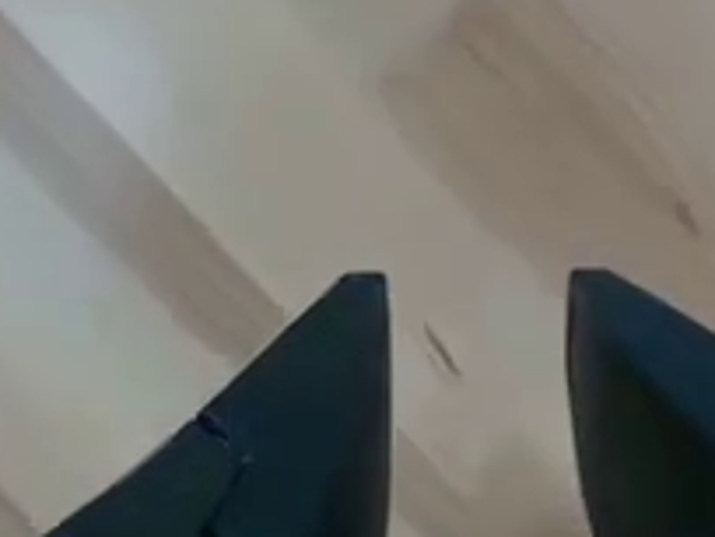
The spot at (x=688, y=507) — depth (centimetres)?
Estimated at 8 centimetres.
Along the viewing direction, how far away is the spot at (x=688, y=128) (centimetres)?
About 24 centimetres from the camera.
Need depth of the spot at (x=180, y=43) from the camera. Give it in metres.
Roughly 0.24 metres from the viewpoint.
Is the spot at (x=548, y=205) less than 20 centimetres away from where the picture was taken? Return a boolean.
False
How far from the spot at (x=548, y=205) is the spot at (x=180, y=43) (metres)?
Just about 0.08 metres.
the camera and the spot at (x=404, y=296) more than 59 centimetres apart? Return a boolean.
False
